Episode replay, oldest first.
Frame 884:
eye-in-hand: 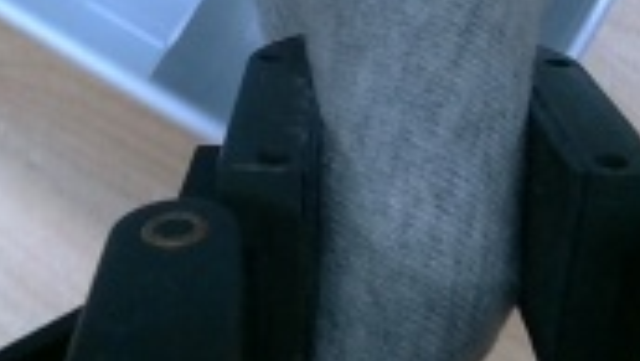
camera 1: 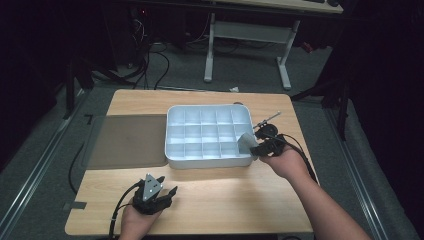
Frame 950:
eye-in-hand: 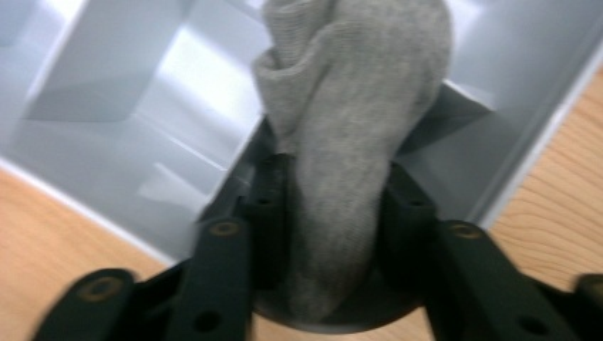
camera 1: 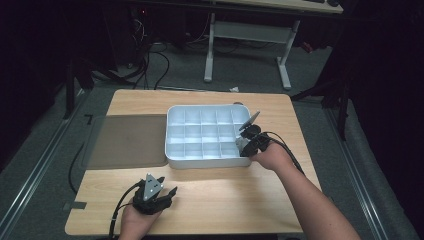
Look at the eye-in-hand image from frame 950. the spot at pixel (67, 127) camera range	10.6 cm.
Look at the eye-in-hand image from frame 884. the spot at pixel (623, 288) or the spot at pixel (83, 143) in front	The spot at pixel (623, 288).
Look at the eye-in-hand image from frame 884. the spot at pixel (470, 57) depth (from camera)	7.8 cm.
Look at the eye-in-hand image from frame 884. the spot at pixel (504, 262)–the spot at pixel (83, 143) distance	14.5 cm.
